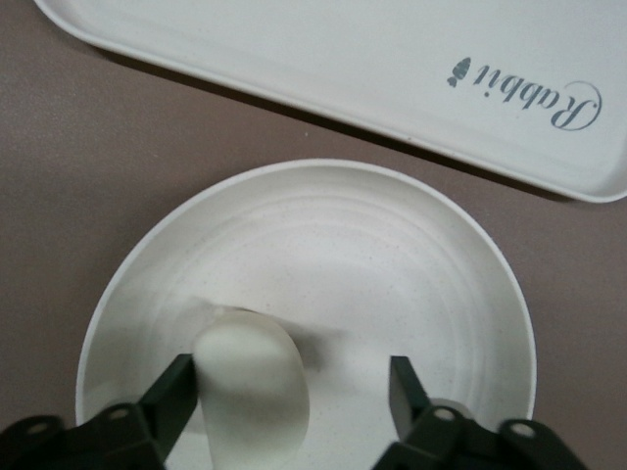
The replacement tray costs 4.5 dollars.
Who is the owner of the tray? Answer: The photo cannot tell.
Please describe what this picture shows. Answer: A smooth, rounded white object rests on a round white plate between two black gripper fingers, with a pale tray bearing printed lettering nearby.
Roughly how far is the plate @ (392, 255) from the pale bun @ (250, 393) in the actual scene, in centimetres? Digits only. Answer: 9
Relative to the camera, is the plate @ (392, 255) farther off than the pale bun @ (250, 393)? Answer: Yes
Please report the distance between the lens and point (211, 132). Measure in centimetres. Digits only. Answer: 17
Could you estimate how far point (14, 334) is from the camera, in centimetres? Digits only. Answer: 16
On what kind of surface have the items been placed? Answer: A plain brownish surface.
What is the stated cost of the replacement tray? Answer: The replacement tray costs 4.5 dollars.
